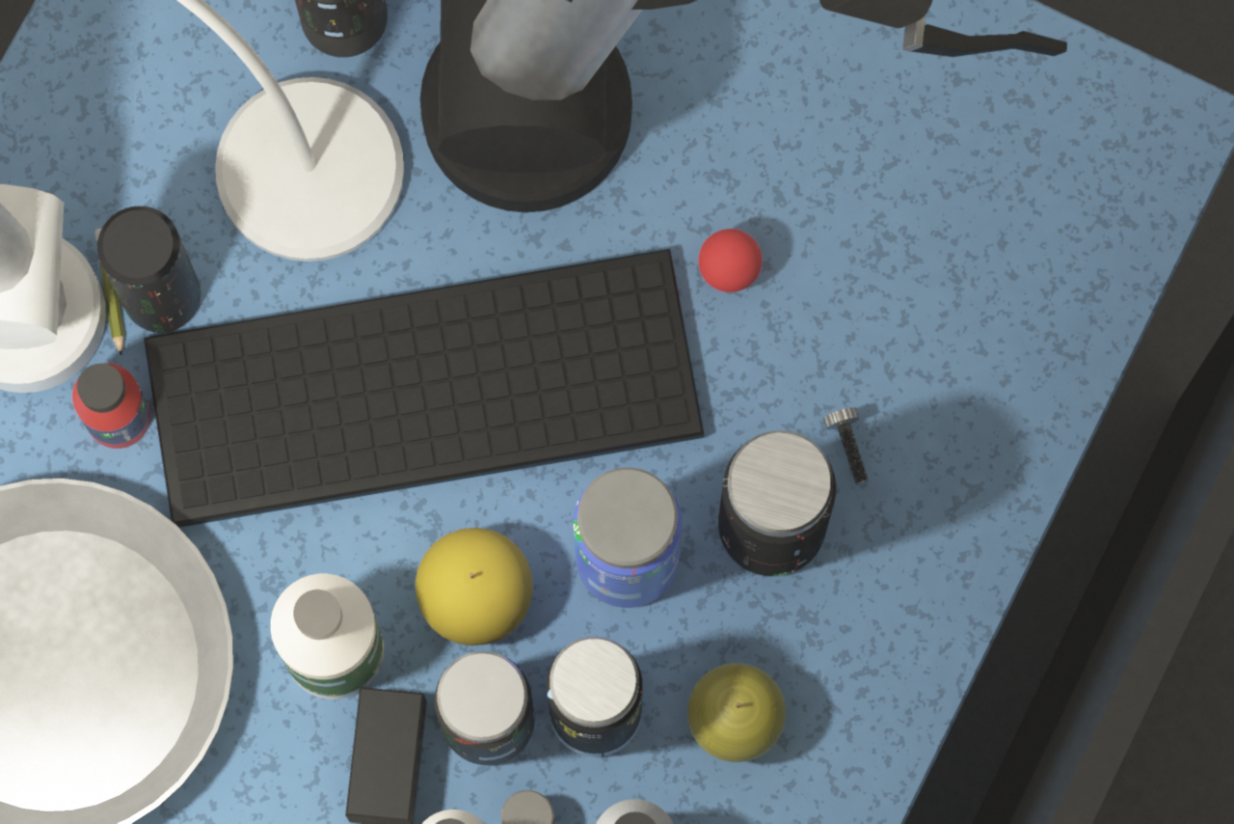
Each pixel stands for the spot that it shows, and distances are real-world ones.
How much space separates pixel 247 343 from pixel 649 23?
1.160 feet

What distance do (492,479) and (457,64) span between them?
283 mm

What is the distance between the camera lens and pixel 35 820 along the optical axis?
2.474m

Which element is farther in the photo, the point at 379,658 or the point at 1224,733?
the point at 1224,733

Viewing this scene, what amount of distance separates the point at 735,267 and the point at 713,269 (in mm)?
15

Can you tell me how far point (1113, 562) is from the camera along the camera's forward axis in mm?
3024

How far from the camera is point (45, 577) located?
252.5 cm

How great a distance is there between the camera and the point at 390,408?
253.6 cm

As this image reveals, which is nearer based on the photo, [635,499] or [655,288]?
[635,499]

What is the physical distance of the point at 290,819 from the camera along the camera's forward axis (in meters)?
2.493

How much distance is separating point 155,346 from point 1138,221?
667mm

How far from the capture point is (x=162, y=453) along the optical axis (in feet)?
8.313

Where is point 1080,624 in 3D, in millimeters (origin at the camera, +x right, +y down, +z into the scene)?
(374, 172, 3083)

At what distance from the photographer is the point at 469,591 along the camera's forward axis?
2.455m

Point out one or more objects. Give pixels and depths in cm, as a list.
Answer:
- bottle (111, 405): 246.1 cm

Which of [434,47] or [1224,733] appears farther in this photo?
[1224,733]

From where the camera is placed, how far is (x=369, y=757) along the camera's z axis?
2.459 metres

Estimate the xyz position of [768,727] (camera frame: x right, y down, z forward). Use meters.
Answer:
(0.098, 0.203, 2.456)
